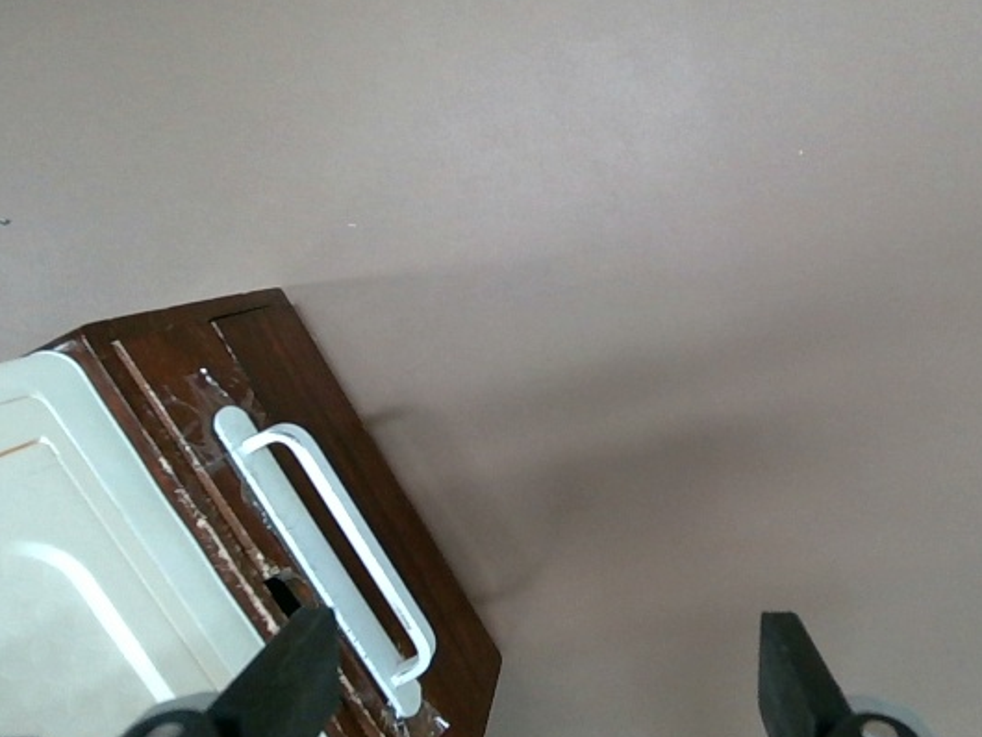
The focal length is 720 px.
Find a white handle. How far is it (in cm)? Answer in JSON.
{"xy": [395, 671], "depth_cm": 42.3}
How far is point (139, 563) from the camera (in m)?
0.321
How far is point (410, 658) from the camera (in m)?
0.451
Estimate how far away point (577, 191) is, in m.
0.528
